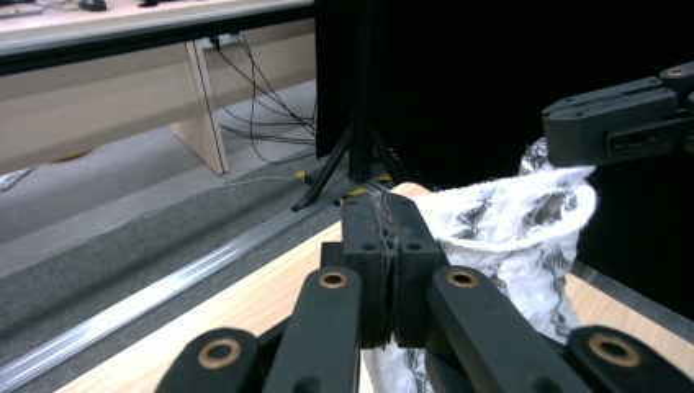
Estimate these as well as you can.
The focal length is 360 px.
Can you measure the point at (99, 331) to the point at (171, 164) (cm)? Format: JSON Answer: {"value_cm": 85.9}
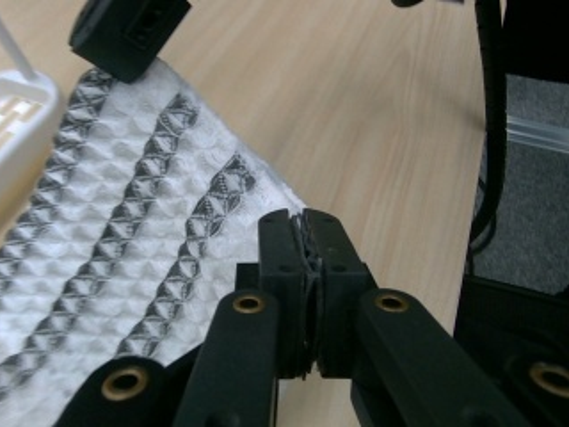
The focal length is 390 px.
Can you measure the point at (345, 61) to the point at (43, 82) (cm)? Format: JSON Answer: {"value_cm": 20.8}
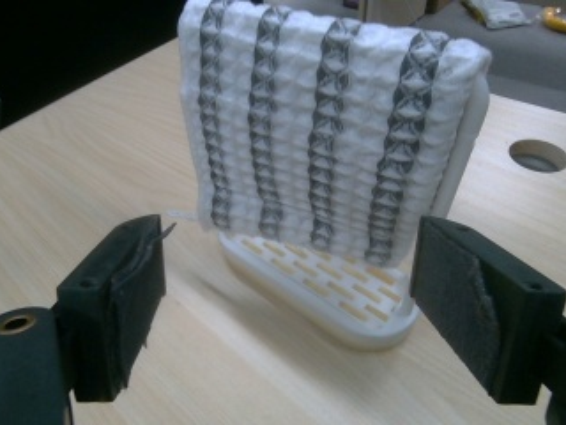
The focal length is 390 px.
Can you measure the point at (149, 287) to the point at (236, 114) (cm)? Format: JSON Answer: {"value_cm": 13.4}
